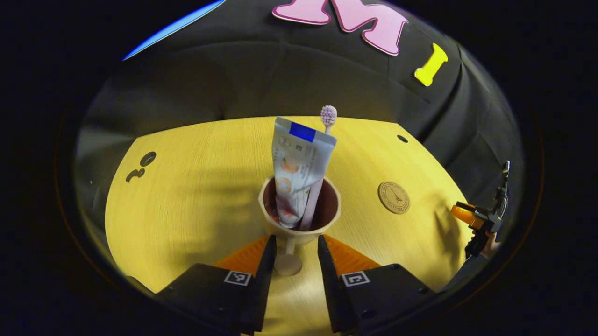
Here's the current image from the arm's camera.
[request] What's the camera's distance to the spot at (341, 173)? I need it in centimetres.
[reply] Close to 28.8 cm.
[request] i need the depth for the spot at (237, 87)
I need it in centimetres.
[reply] 26.3 cm.
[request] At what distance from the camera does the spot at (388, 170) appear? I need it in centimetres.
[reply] That's 32.5 cm.
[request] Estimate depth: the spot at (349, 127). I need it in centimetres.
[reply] It's about 44.3 cm away.
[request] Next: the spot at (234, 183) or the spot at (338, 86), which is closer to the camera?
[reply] It's the spot at (234, 183).
